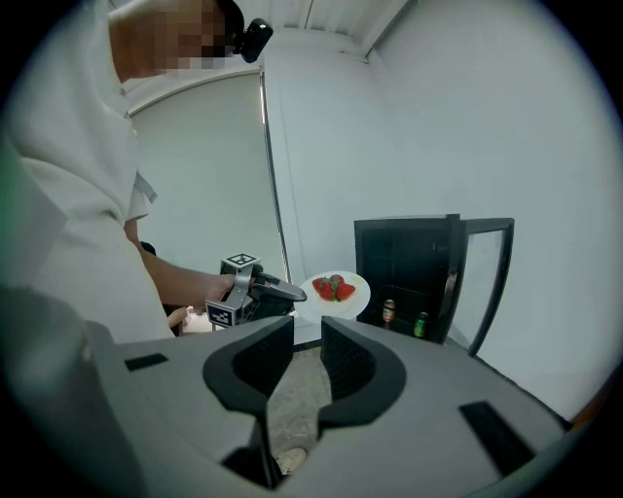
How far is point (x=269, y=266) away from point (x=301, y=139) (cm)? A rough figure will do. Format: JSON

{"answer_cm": 97}

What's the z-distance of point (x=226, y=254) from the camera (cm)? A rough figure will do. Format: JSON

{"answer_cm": 106}

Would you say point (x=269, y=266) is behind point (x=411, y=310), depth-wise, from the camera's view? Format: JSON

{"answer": true}

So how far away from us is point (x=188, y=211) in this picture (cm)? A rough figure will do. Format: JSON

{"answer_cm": 95}

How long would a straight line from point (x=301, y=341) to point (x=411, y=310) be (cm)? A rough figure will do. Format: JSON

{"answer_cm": 90}

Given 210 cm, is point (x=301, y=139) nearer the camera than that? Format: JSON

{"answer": true}

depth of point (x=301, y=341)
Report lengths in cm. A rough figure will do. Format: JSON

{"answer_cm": 112}

